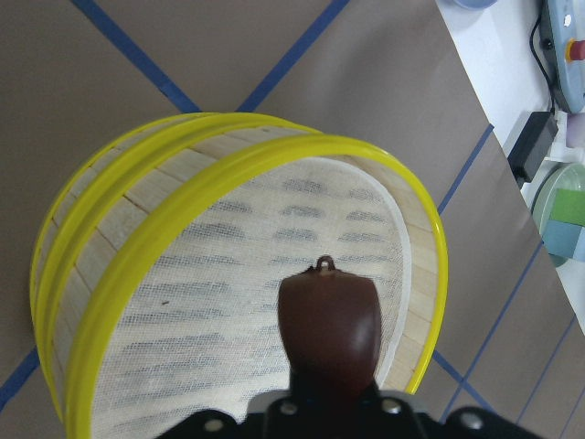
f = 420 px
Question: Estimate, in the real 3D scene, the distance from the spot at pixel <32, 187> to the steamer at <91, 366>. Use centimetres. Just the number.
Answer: 12.9

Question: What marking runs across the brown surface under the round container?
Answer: Crossing blue lines

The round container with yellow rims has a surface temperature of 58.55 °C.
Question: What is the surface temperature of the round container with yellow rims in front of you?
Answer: Its surface temperature is 58.55 °C.

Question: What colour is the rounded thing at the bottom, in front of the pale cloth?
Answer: It is dark reddish brown.

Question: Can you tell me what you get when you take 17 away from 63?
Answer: Taking 17 away from 63 leaves 46.

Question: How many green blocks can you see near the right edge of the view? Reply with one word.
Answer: One

